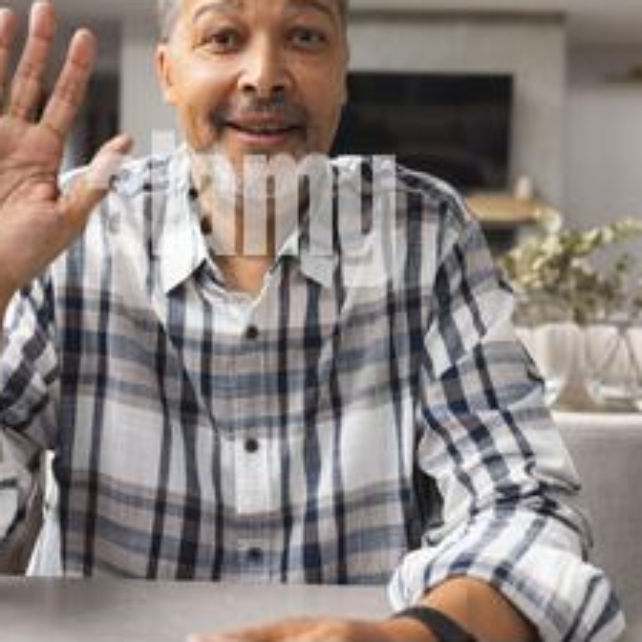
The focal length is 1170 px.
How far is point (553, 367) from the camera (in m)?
2.74
